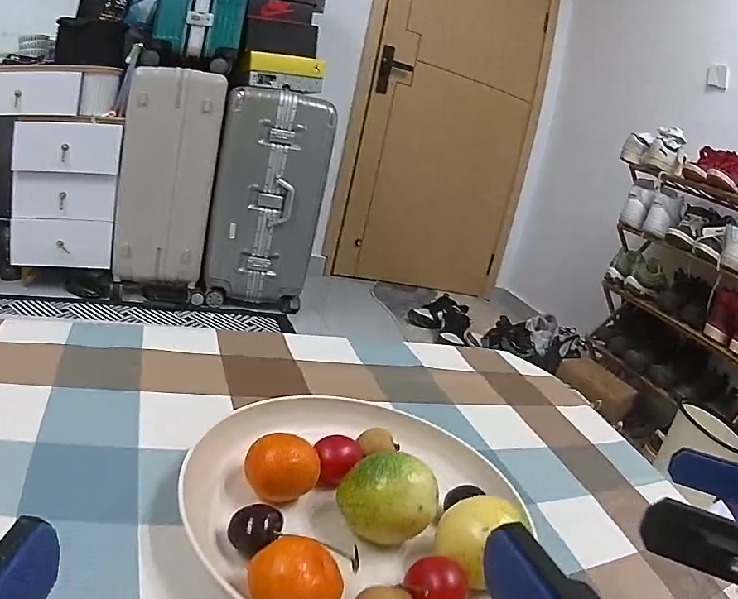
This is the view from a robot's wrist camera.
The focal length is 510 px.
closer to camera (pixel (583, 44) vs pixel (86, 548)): Pixel (86, 548).
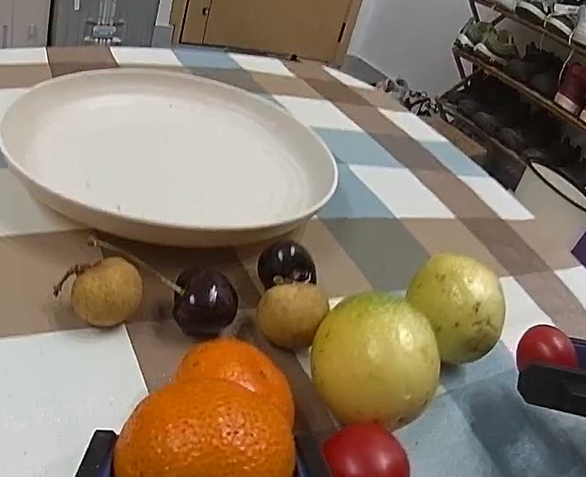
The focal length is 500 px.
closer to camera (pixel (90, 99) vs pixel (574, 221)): Pixel (90, 99).
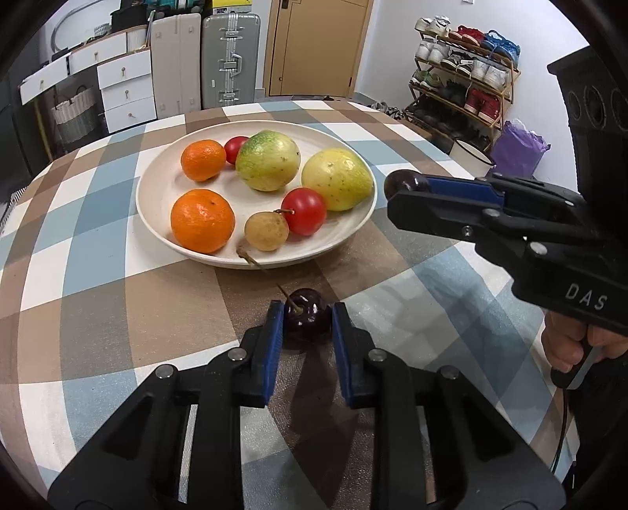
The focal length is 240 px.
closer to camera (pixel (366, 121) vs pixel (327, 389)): Pixel (327, 389).
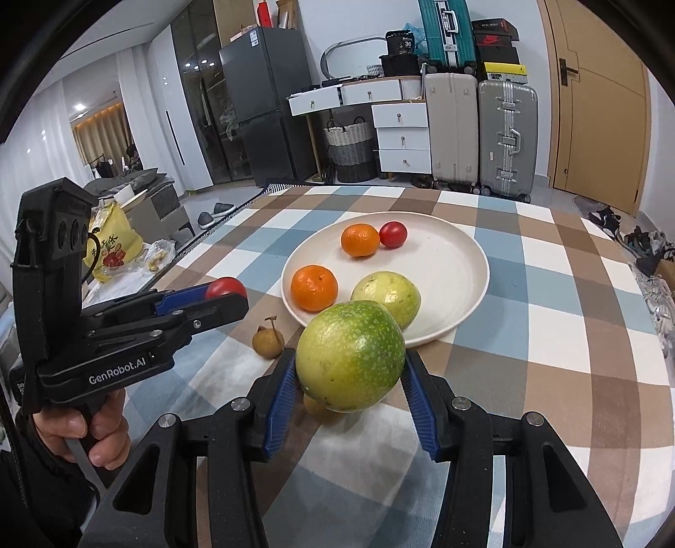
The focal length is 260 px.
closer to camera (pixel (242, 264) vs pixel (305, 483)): Pixel (305, 483).
